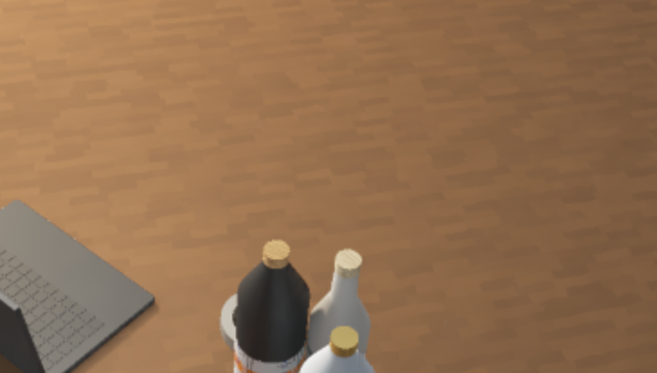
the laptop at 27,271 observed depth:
1.54 m
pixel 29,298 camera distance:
1.50 m
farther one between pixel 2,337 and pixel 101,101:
Pixel 101,101
